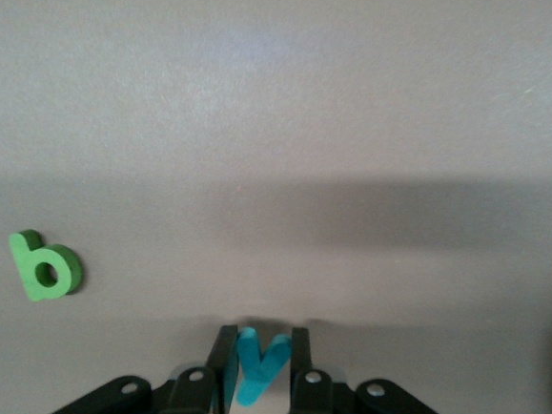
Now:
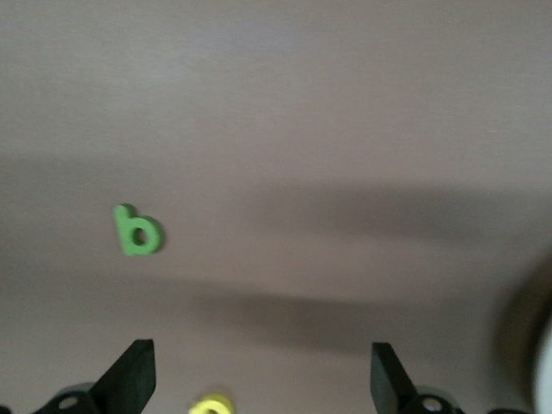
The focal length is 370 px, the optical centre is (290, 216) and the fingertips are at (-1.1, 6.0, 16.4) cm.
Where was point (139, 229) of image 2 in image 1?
[47, 265]
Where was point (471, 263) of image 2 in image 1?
[513, 277]
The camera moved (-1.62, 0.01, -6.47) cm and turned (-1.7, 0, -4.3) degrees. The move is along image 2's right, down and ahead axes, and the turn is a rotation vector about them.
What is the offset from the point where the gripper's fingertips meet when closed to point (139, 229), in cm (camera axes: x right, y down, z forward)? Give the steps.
Match in image 1: (47, 265)
Lens distortion: small
Without the rotation = (47, 265) rotated by (1.7, 0, 4.3) degrees = (45, 236)
Shift in x = 45 - 139 = -94 px
Pixels from centre = 45 - 290 = -245 px
Depth = (focal length · move right - pixels from centre · move ahead) / shift = (370 · (-1.62) - (-245) · (-6.47)) / (-94) = (-599.4 - 1585.15) / (-94) = -2184.55 / (-94) = 23.2 cm
Right of the camera = (x - centre x) · depth / focal length = (139 - 290) · 23.2 / 370 = -9.5 cm
Down from the camera = (y - centre y) · depth / focal length = (229 - 216) · 23.2 / 370 = 0.8 cm
Offset = (right, down, depth) - fingertips = (-9.5, 0.8, 23.2) - (-1.1, 6.0, 16.4) = (-8.4, -5.2, 6.8) cm
If I closed now, would that point be between the fingertips? no
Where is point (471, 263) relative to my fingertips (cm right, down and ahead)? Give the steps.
Match in image 1: (513, 277)
Lens distortion: small
Without the rotation = (513, 277) rotated by (1.7, 0, 4.3) degrees = (507, 282)
Shift in x = 507 - 471 = 36 px
Pixels from centre = 507 - 290 = 217 px
Depth = (focal length · move right - pixels from centre · move ahead) / shift = (370 · (-1.62) - 217 · (-6.47)) / 36 = (-599.4 - (-1403.99)) / 36 = 804.59 / 36 = 22.3 cm
Right of the camera ≈ 11.0 cm
Down from the camera ≈ 2.9 cm
Offset = (right, down, depth) - fingertips = (11.0, 2.9, 22.3) - (-1.1, 6.0, 16.4) = (12.1, -3.1, 5.9) cm
If I closed now, would that point be between the fingertips? no
